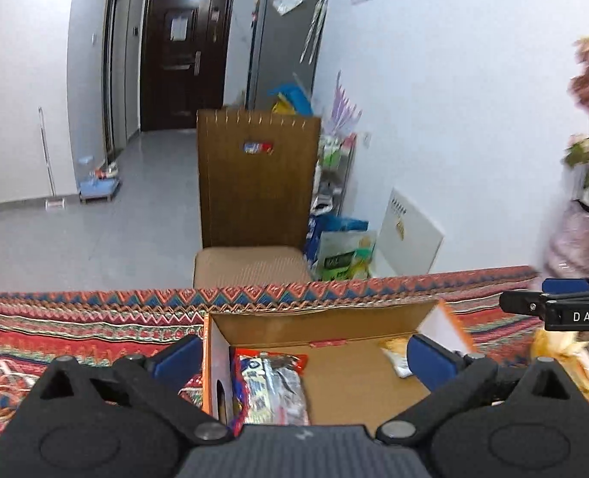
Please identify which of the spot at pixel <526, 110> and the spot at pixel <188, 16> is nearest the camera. spot at pixel <526, 110>
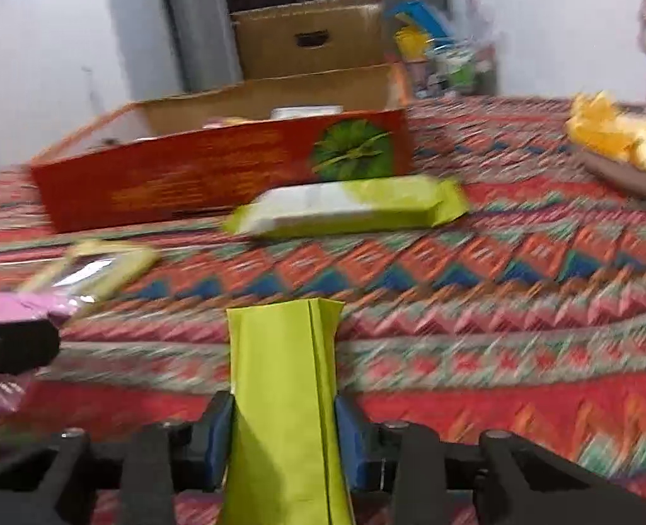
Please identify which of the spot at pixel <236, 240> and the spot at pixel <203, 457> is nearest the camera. spot at pixel <203, 457>
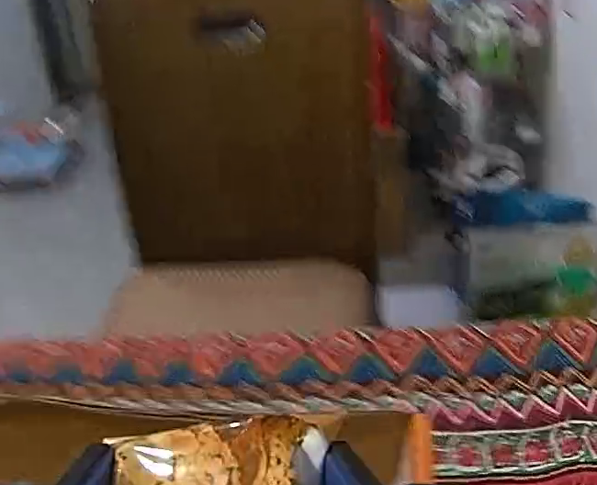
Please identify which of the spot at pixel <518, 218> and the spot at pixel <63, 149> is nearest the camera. spot at pixel <518, 218>
